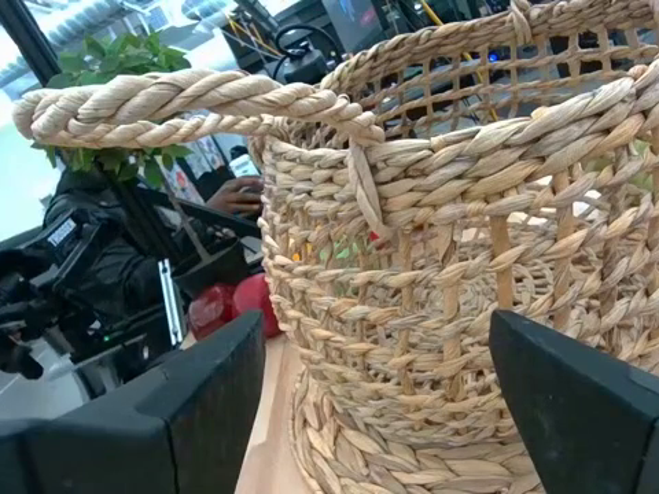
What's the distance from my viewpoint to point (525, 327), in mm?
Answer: About 92 millimetres.
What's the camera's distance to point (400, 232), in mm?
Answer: About 168 millimetres from the camera.
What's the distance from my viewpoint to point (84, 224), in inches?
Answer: Depth: 32.3 inches.
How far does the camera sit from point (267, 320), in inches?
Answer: Point (267, 320) sits about 22.3 inches away.
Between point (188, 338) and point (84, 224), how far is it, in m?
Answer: About 0.304 metres apart.
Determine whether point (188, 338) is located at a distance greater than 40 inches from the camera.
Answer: No.
